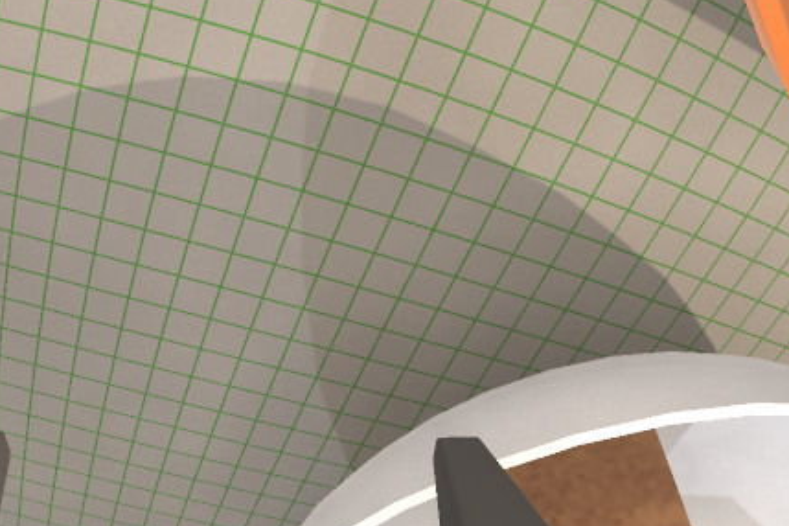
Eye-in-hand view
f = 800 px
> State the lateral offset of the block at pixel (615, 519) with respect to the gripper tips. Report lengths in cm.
right 8.4cm
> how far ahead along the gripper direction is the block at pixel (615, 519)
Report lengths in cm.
about 2.4cm
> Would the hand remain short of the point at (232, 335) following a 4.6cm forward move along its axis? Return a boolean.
true
